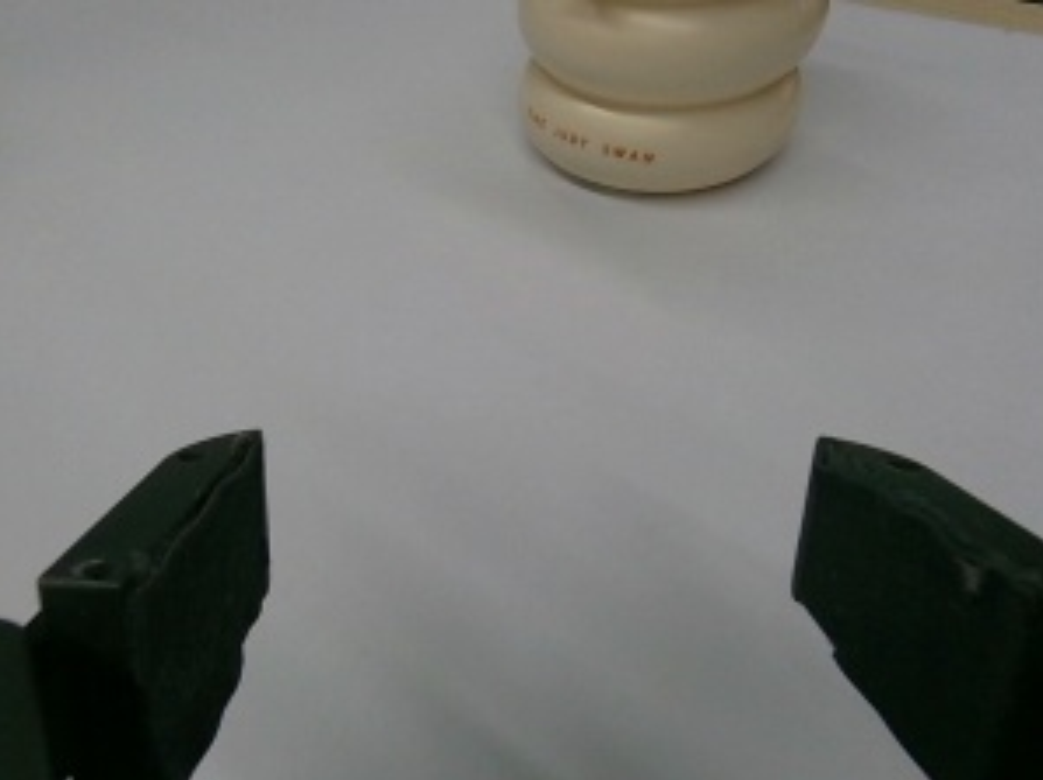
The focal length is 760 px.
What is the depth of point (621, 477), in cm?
19.0
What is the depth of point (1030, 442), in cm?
18.6
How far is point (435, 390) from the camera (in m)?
0.216
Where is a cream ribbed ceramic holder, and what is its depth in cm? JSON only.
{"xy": [663, 78], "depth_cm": 23.4}
